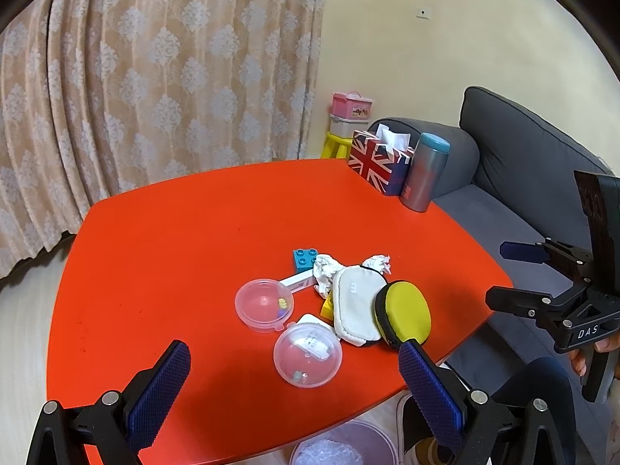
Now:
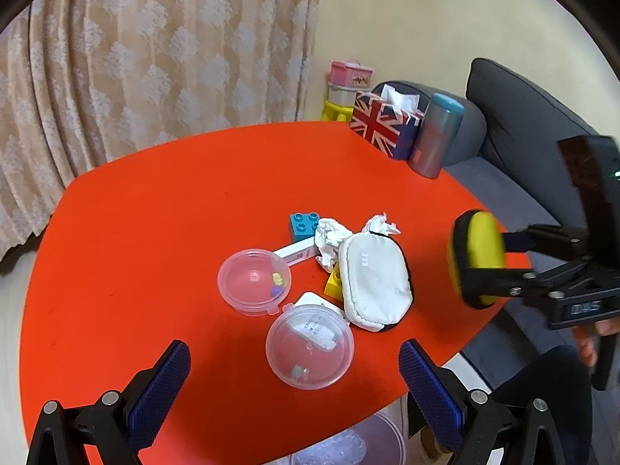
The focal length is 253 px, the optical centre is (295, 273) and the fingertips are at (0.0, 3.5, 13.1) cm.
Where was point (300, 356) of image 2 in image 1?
[300, 364]
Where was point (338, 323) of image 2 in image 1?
[331, 338]
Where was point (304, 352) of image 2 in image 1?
[303, 361]
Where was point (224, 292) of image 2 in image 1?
[240, 312]
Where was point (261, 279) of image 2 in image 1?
[269, 303]
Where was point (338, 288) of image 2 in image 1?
[331, 310]
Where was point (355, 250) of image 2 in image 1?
[346, 280]
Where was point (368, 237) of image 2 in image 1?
[358, 270]
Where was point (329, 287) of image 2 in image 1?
[324, 310]
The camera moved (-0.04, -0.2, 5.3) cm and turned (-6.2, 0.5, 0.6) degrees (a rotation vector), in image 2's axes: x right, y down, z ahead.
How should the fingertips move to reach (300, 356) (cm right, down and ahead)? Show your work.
Same point in image 1: (300, 364)
Lens distortion: too large to triangulate
Depth ≈ 17.5 cm
Right of the camera ≈ 0.4 cm
Down from the camera ≈ 6.0 cm
From the fingertips = (right, down, depth) − fingertips = (0.4, 6.0, 17.5) − (0.0, 3.5, 13.1) = (0.4, 2.5, 4.4) cm
Between the fingers? no
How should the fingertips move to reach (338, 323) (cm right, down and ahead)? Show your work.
Same point in image 1: (331, 338)
Lens distortion: too large to triangulate
Depth ≈ 19.3 cm
Right of the camera = (x − centre x) × depth ÷ focal length = (338 − 295) × 19.3 ÷ 253 = 3.3 cm
Down from the camera = (y − centre y) × depth ÷ focal length = (323 − 273) × 19.3 ÷ 253 = 3.8 cm
From the fingertips = (right, down, depth) − fingertips = (3.3, 3.8, 19.3) − (0.0, 3.5, 13.1) = (3.3, 0.3, 6.2) cm
Between the fingers? no
